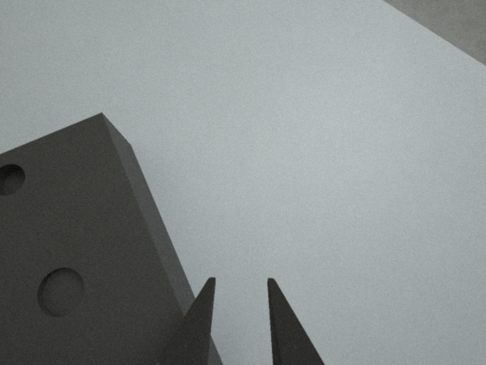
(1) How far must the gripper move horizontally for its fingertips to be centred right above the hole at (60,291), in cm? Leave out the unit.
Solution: 9
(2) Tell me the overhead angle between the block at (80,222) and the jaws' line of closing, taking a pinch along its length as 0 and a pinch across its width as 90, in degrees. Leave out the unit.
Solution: 63
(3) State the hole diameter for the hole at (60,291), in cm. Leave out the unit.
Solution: 2
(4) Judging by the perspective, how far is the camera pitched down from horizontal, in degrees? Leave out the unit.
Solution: 74
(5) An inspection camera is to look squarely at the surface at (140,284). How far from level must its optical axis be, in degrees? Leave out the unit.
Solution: 90
